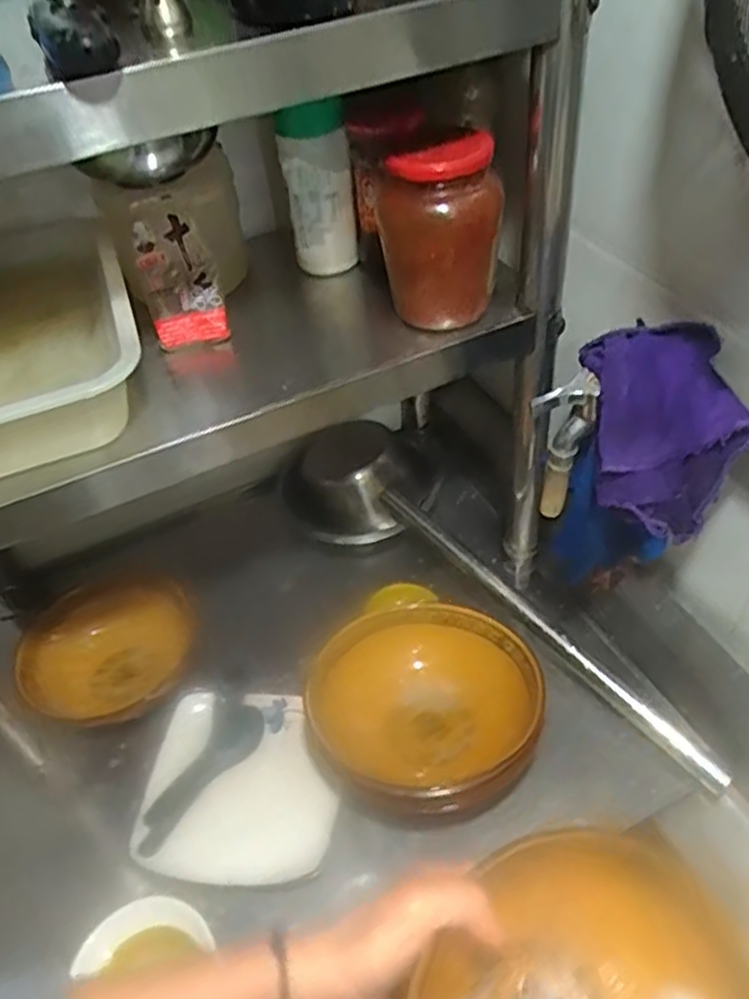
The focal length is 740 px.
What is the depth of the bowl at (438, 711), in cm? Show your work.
Edges: (304, 711), (544, 711)
Actual size: about 22.3 cm
Size in the image = 544 - 304 = 240 px
Distance from the camera = focal length * actual size / size in the image = 740 * 22.3 / 240 = 68.8 cm
